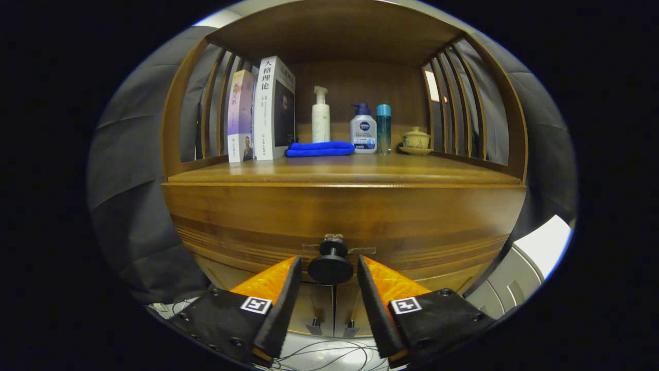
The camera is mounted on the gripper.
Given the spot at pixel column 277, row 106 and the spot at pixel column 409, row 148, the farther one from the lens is the spot at pixel column 409, row 148.
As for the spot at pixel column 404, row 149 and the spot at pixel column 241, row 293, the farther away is the spot at pixel column 404, row 149.
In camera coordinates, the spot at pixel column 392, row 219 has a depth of 15 cm.
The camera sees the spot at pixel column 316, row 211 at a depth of 16 cm.
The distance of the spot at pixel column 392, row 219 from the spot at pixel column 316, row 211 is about 7 cm.
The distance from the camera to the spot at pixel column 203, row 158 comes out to 25 cm.
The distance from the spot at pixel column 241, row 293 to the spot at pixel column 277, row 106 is 34 cm.
